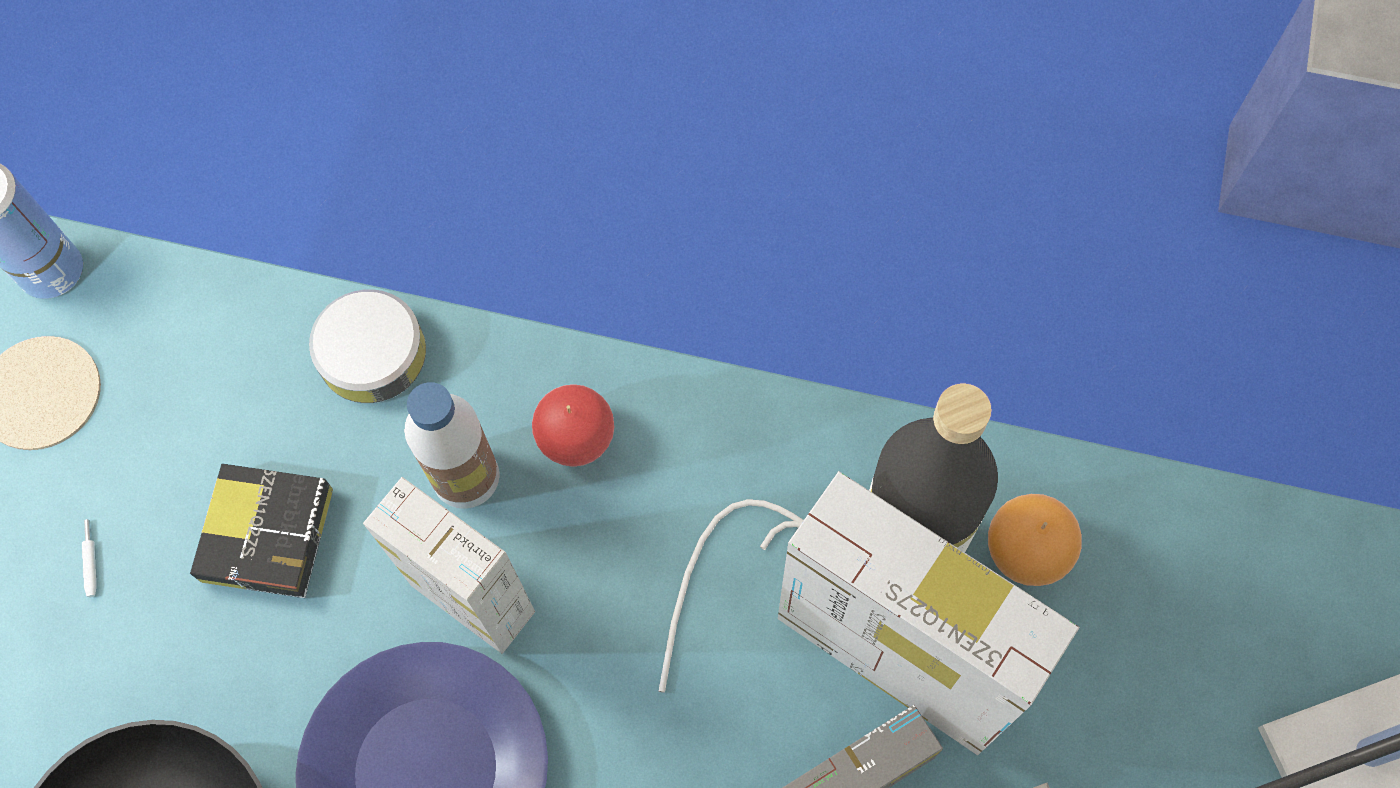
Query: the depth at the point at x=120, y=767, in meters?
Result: 1.060 metres.
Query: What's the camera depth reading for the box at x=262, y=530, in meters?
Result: 1.113 metres.
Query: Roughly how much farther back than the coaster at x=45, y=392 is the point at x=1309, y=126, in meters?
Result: 0.701 metres.
